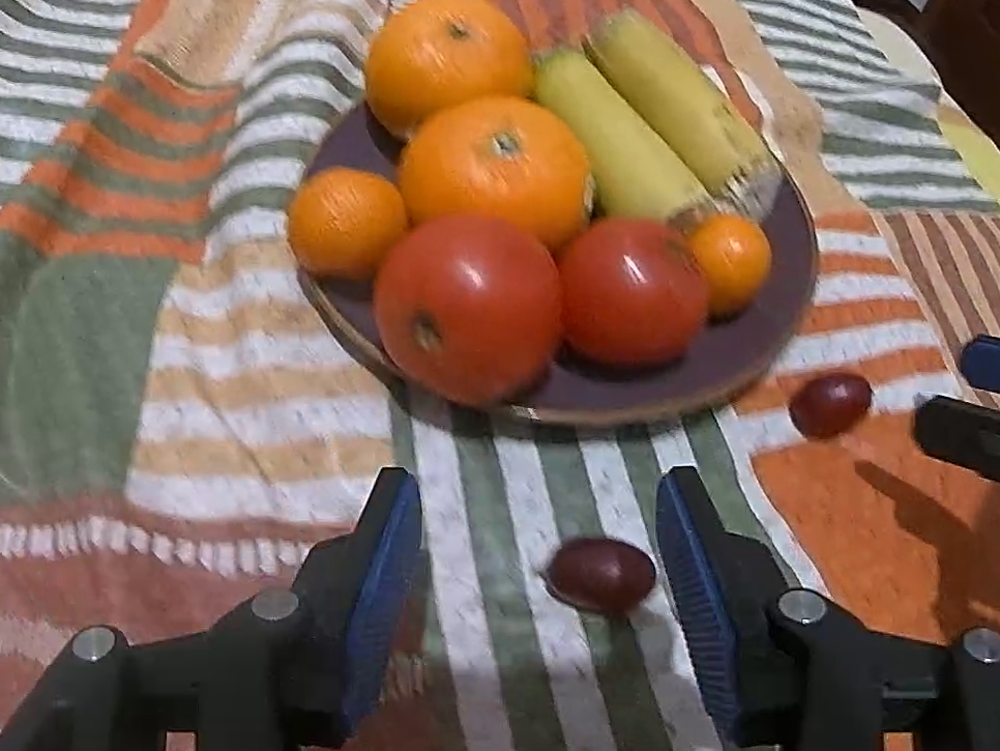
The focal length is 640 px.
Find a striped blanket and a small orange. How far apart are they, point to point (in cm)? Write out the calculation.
Striped blanket: at (22, 275), depth: about 17.7 cm
Small orange: at (728, 261), depth: about 19.8 cm
Gap across the image: about 25.2 cm
Depth gap = 19.8 - 17.7 = 2.1 cm
Total distance = sqrt(gap across the image^2 + depth gap^2) = sqrt(25.2^2 + 2.1^2) = 25.3 cm
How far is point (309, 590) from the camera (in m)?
0.081
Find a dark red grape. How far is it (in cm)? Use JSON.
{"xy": [601, 572], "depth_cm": 14.8}
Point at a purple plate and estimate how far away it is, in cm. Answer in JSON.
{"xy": [795, 266], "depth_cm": 22.1}
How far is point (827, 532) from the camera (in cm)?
17.1
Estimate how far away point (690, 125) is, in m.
0.229
